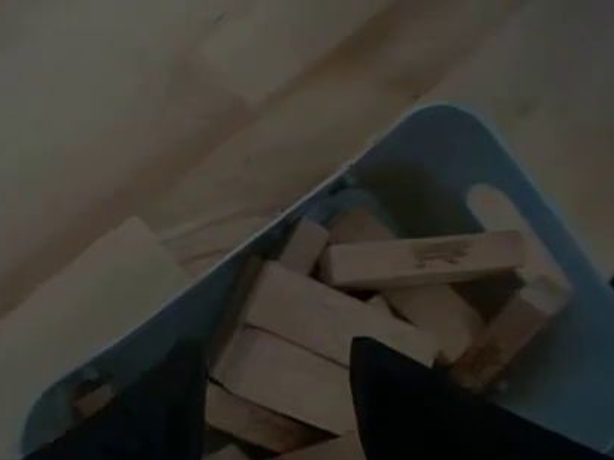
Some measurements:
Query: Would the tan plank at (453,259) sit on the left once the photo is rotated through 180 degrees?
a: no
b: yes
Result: b
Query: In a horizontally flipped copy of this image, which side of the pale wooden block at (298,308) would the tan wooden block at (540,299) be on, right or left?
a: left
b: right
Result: a
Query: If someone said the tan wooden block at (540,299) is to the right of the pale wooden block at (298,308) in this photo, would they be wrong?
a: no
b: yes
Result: a
